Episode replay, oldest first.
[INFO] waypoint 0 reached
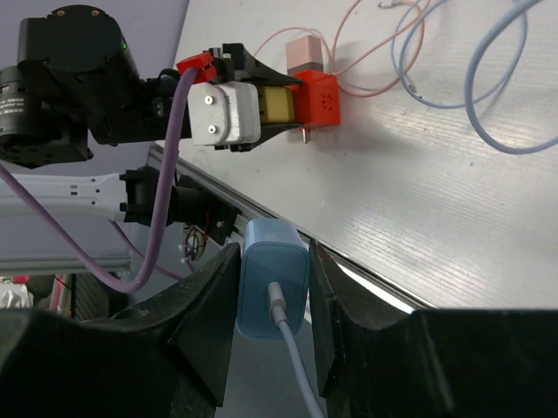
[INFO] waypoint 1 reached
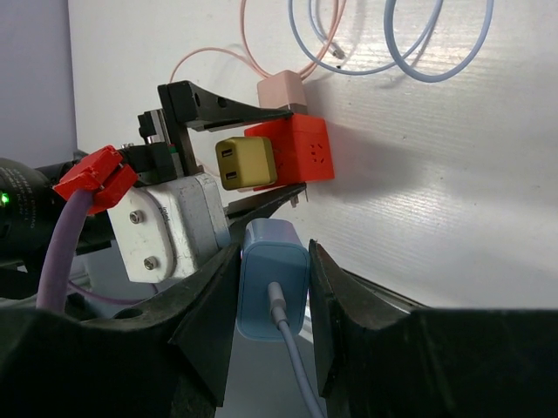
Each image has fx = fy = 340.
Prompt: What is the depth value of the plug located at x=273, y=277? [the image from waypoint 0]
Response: Looks like 136 mm.

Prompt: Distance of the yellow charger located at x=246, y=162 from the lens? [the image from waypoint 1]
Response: Somewhere near 272 mm.

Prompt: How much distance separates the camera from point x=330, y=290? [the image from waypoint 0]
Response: That's 92 mm.

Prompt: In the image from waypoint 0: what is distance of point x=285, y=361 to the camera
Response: Roughly 456 mm.

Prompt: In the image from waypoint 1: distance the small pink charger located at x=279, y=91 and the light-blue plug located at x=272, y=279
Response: Around 225 mm.

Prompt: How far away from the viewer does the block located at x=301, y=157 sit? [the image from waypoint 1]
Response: Close to 290 mm.

